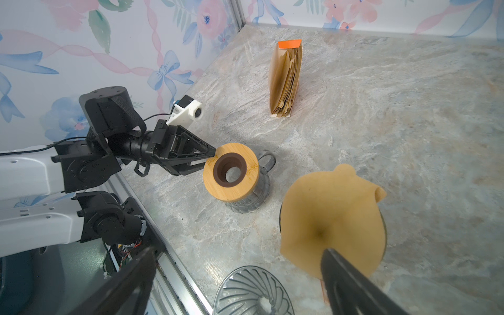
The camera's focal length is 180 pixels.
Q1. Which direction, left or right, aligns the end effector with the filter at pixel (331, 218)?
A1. right

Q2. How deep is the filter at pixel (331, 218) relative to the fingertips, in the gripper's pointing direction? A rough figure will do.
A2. 91 mm

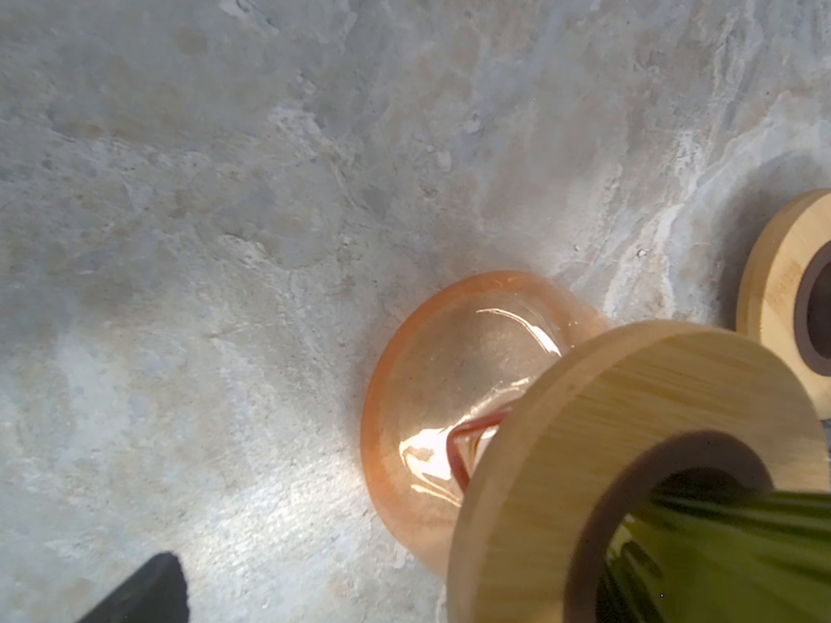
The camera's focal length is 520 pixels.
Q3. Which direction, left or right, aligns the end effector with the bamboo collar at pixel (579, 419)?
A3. right

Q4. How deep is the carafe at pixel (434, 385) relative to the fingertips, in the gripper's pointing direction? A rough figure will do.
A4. 97 mm

